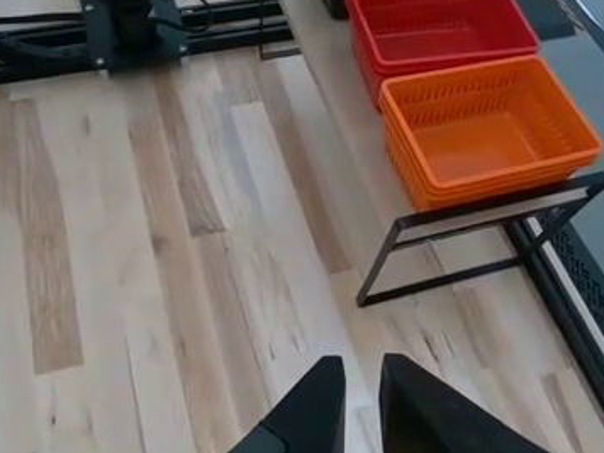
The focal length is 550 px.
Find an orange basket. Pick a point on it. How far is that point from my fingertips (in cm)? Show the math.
Where the fingertips would meet: at (363, 379), depth ≈ 10.9 cm
Orange basket: at (491, 131), depth ≈ 50.7 cm
Forward = object depth - fingertip depth = 50.7 - 10.9 = 39.8 cm
Right of the fingertips ≈ 15.6 cm
Down from the fingertips ≈ -16.0 cm
Total distance = sqrt(forward^2 + right^2 + down^2) = sqrt(39.8^2 + 15.6^2 + (-16.0)^2) = 45.6 cm
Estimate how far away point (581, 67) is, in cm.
212.4
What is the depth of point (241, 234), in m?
0.626
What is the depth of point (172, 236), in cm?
61.7
